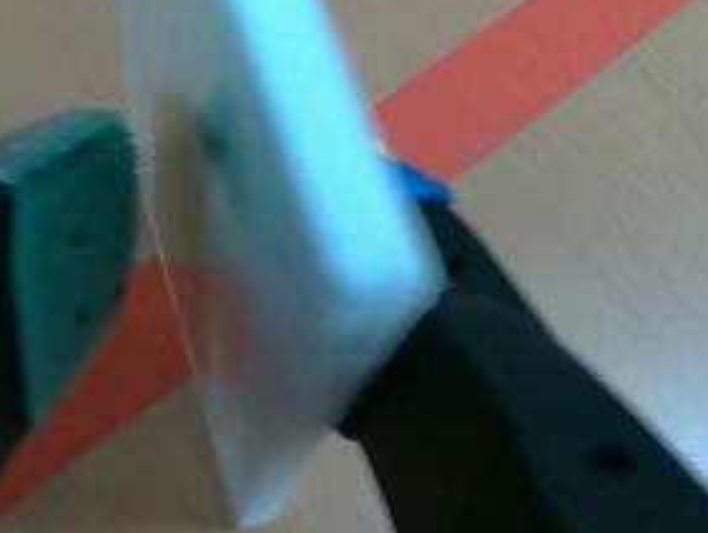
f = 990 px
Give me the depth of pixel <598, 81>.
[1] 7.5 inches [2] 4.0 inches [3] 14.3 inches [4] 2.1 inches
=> [1]
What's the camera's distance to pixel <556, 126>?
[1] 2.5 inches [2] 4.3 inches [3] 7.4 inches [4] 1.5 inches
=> [3]
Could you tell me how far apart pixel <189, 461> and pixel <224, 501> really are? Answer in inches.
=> 0.3 inches
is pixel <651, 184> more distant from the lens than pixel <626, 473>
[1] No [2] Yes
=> [2]
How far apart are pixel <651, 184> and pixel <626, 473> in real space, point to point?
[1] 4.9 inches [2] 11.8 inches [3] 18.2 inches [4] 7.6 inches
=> [1]
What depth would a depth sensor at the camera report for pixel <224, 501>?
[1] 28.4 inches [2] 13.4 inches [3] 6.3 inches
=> [3]
